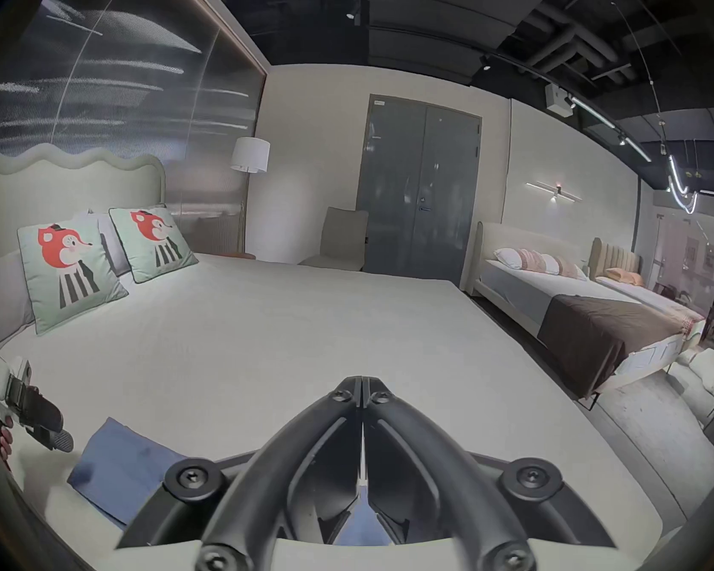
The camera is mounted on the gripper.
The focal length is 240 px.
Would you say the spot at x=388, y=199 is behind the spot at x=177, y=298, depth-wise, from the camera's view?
yep
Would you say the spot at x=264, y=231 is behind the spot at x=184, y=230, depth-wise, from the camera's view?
yep
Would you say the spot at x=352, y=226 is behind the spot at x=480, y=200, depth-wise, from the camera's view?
nope
